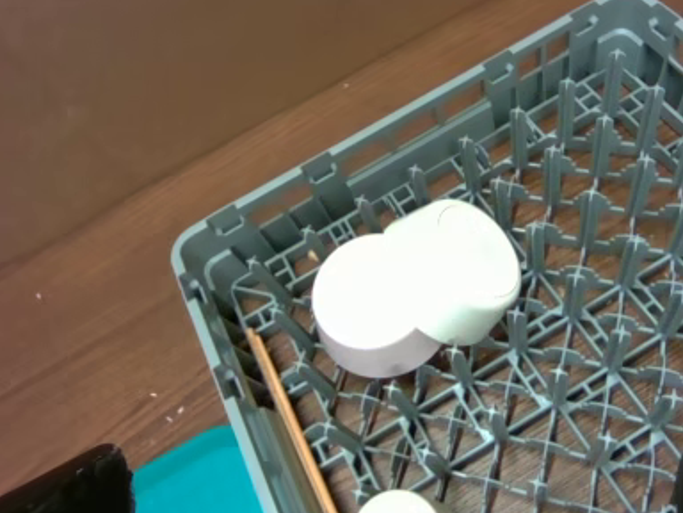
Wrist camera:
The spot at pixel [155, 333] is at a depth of 61.1 cm.
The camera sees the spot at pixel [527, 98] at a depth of 56.1 cm.
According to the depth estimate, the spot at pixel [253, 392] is 48.7 cm from the camera.
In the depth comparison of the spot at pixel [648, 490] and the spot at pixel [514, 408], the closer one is the spot at pixel [648, 490].
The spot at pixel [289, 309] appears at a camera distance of 56.1 cm.
